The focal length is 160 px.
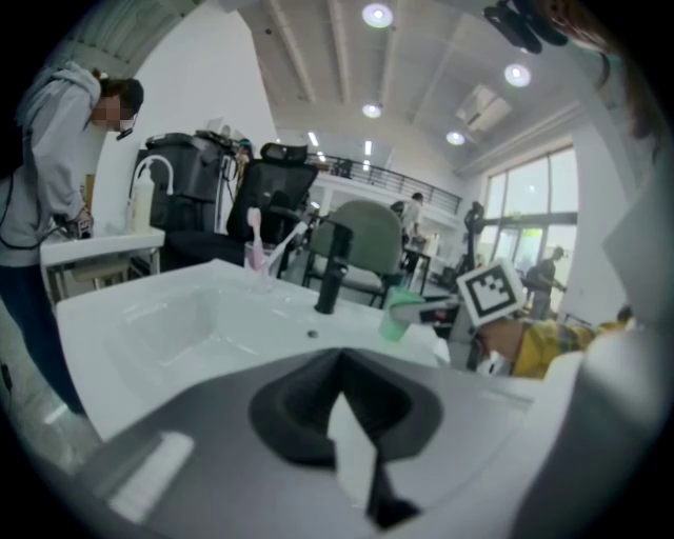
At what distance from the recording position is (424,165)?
461.1 cm

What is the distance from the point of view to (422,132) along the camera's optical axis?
413.4 centimetres

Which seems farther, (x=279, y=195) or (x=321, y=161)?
(x=321, y=161)

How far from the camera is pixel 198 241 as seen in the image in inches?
22.46

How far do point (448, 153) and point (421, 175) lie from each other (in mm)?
1442

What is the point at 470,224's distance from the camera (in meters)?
0.769

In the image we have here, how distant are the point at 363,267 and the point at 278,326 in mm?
463

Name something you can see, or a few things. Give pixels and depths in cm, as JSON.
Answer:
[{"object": "cup", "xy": [393, 328], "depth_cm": 26.9}, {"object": "faucet", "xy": [331, 267], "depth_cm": 29.5}]

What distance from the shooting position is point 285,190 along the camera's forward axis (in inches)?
34.55

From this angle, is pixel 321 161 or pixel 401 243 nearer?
pixel 401 243

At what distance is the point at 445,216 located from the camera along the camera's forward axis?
494.7cm

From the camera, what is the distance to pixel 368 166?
16.176ft

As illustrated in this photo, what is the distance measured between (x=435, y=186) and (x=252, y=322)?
6578mm

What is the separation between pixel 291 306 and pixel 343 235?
0.174m

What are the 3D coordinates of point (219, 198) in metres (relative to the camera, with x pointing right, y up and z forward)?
(-0.841, 0.507, 0.926)

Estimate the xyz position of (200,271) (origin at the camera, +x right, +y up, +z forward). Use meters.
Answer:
(-0.332, -0.004, 0.316)

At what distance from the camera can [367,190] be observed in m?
5.067

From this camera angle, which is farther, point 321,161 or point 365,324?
point 321,161
